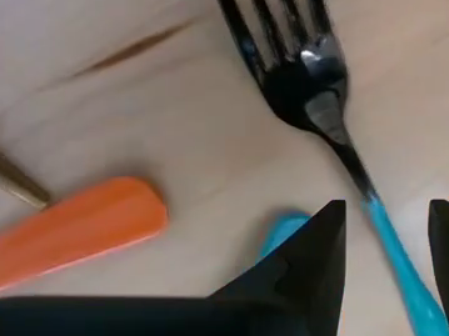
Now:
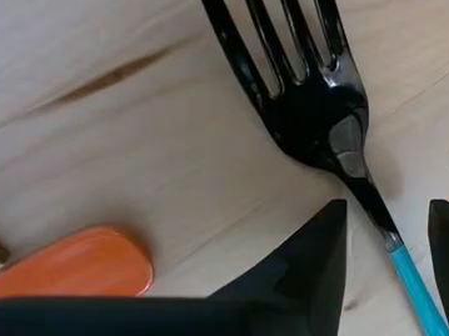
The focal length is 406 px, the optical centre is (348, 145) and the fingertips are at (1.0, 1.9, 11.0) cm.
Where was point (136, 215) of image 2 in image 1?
[152, 167]
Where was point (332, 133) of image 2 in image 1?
[317, 99]
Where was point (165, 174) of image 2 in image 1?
[176, 133]
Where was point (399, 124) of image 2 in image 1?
[375, 93]
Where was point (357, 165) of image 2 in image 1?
[339, 130]
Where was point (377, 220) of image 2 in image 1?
[354, 176]
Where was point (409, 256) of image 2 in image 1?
[383, 209]
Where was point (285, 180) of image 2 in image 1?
[277, 140]
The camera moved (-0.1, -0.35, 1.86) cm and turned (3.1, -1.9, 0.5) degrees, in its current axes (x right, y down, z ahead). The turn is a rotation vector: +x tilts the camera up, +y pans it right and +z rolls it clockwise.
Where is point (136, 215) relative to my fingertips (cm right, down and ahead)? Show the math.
Match in image 1: (152, 167)
Lens distortion: small
With the camera's turn undone = (152, 167) rotated by (-3.1, 1.9, -0.5) degrees = (168, 190)
Disparity in x = 168 - 136 = 32 px
Pixels from centre = 168 - 348 = -180 px
Depth = (focal length * move right - pixels from centre * move ahead) / disparity = (406 * (-0.1) - (-180) * 1.86) / 32 = (-40.6 - (-334.8)) / 32 = 294.2 / 32 = 9.2 cm
Right of the camera = (x - centre x) * depth / focal length = (136 - 348) * 9.2 / 406 = -4.8 cm
Down from the camera = (y - centre y) * depth / focal length = (215 - 145) * 9.2 / 406 = 1.6 cm
From the fingertips = (right, down, depth) - fingertips = (-4.8, 1.6, 9.2) - (1.0, 1.9, 11.0) = (-5.8, -0.3, -1.8) cm
If I closed now, would that point be between the fingertips? no
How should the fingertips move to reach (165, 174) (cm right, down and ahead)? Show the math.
Match in image 1: (176, 133)
Lens distortion: small
With the camera's turn undone = (176, 133) rotated by (-3.1, 1.9, -0.5) degrees = (192, 156)
Disparity in x = 192 - 165 = 27 px
Pixels from centre = 192 - 348 = -156 px
Depth = (focal length * move right - pixels from centre * move ahead) / disparity = (406 * (-0.1) - (-156) * 1.86) / 27 = (-40.6 - (-290.16)) / 27 = 249.56 / 27 = 9.2 cm
Right of the camera = (x - centre x) * depth / focal length = (165 - 348) * 9.2 / 406 = -4.1 cm
Down from the camera = (y - centre y) * depth / focal length = (174 - 145) * 9.2 / 406 = 0.7 cm
From the fingertips = (right, down, depth) - fingertips = (-4.1, 0.7, 9.2) - (1.0, 1.9, 11.0) = (-5.1, -1.2, -1.8) cm
If I closed now, would that point be between the fingertips? no
